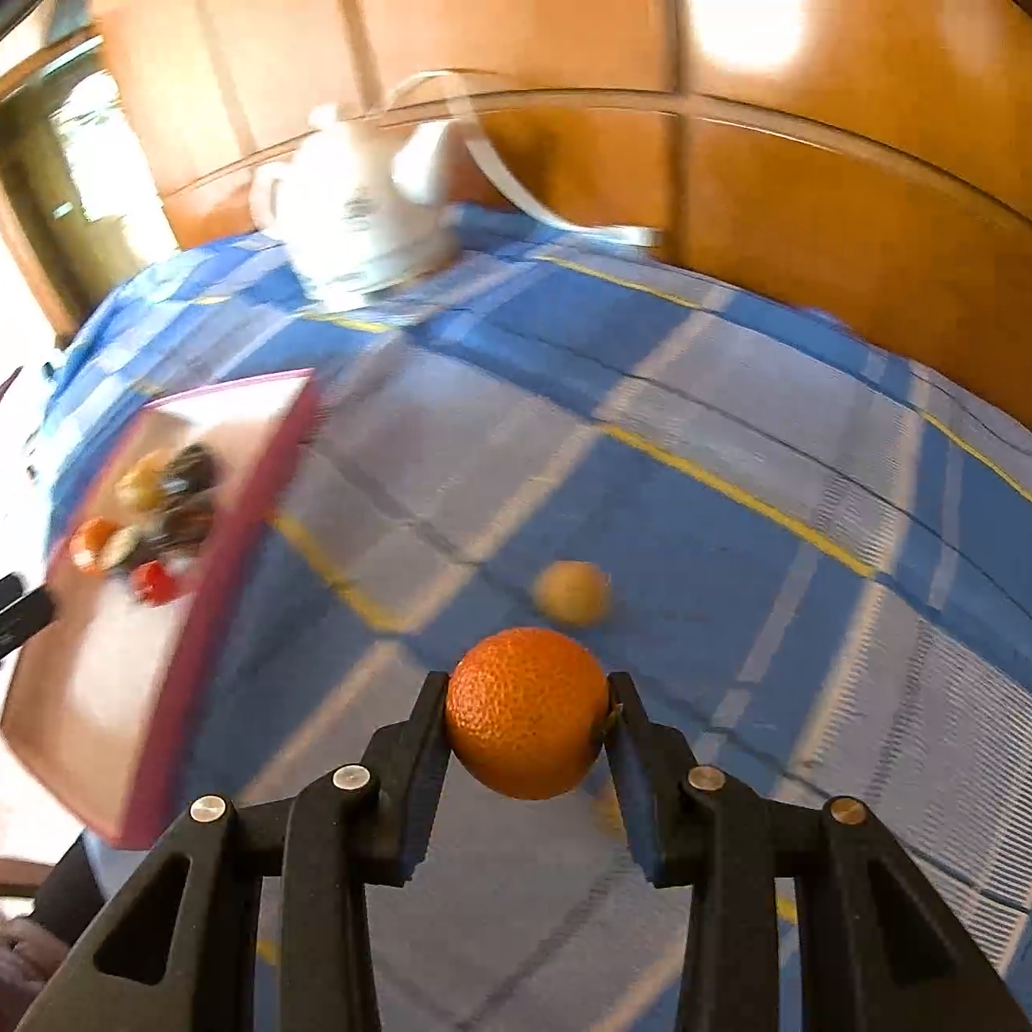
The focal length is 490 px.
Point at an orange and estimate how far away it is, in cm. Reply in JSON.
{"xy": [526, 703], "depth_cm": 9.7}
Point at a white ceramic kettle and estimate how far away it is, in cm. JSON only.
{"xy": [354, 206], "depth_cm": 30.1}
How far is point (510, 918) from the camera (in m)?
0.14
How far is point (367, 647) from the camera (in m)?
0.21
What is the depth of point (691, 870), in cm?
6.5
